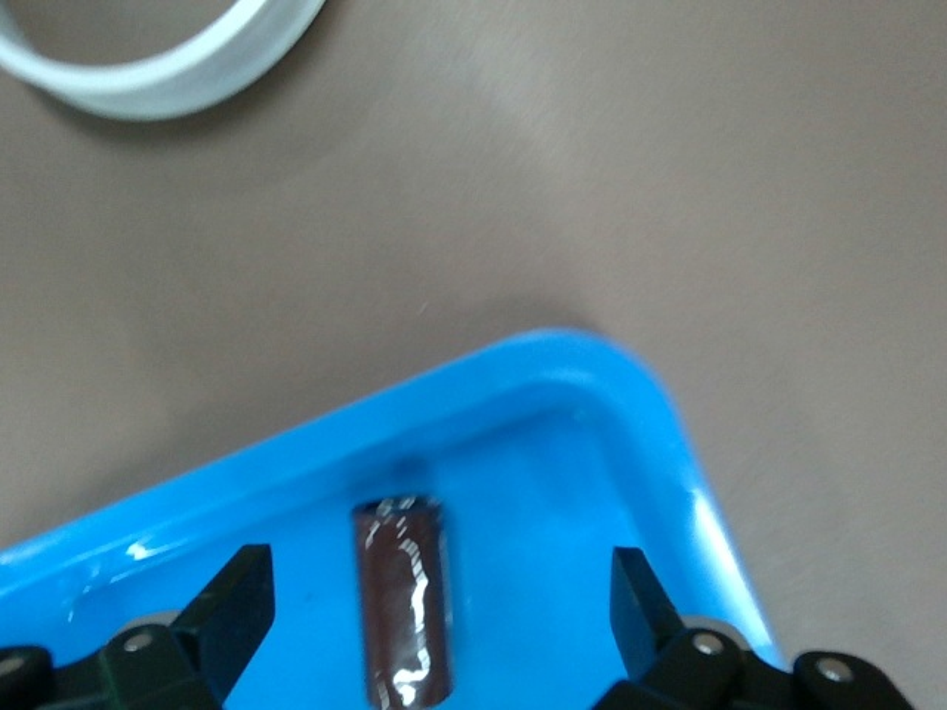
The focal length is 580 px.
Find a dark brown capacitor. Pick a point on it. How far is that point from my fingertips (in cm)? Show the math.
Where the fingertips would meet: at (442, 577), depth ~ 16.4 cm
Dark brown capacitor: at (400, 540), depth ~ 17.5 cm
Ahead = object depth - fingertip depth = 17.5 - 16.4 = 1.1 cm
Right of the fingertips ~ -1.4 cm
Down from the fingertips ~ -0.7 cm
Distance = sqrt(ahead**2 + right**2 + down**2) = sqrt(1.1**2 + (-1.4)**2 + (-0.7)**2) = 1.9 cm
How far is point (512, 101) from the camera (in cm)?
19.6
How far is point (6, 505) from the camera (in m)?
0.230
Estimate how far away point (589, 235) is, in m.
0.192
